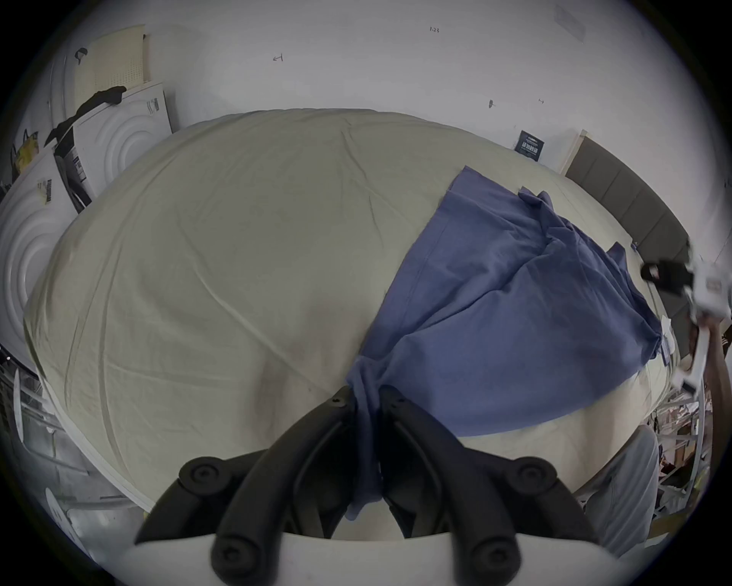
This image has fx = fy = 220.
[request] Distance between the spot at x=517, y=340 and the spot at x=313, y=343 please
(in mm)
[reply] About 181 mm
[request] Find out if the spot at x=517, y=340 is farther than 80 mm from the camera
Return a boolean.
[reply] True
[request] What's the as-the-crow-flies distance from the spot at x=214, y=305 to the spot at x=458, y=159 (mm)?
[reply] About 515 mm
